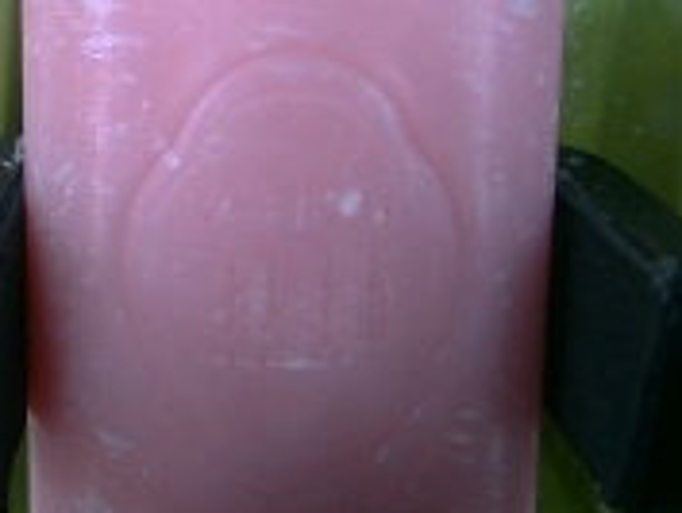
Query: What depth does the camera see the pink soap bar at (287, 244) at (cm)?
Result: 6.7
Query: the camera and point (387, 356) less than 4 cm apart? Return a boolean.
Result: false
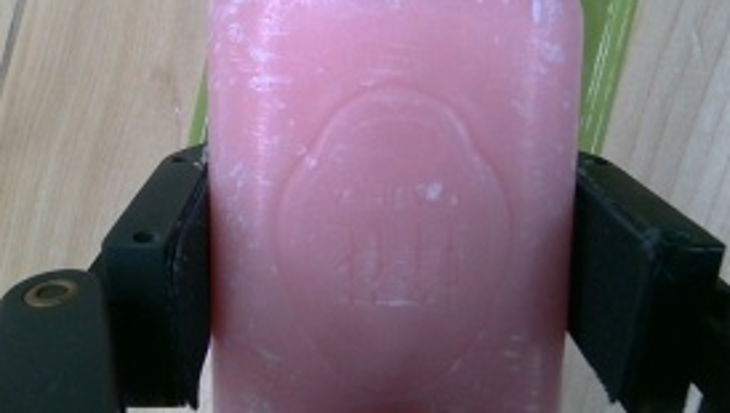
Query: What depth does the camera see point (608, 33) at (cm)?
Result: 12.5
Query: the camera and point (459, 230) less than 4 cm apart? Return a boolean.
Result: false
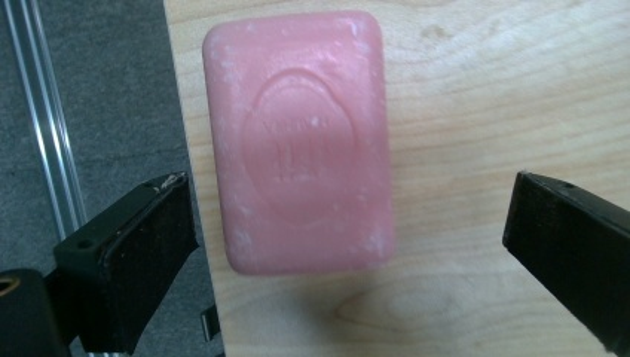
Query: What depth does the camera see the pink soap bar at (297, 142) at (cm)?
Result: 9.2
Query: the camera and point (92, 125) less than 64 cm apart? Return a boolean.
Result: false
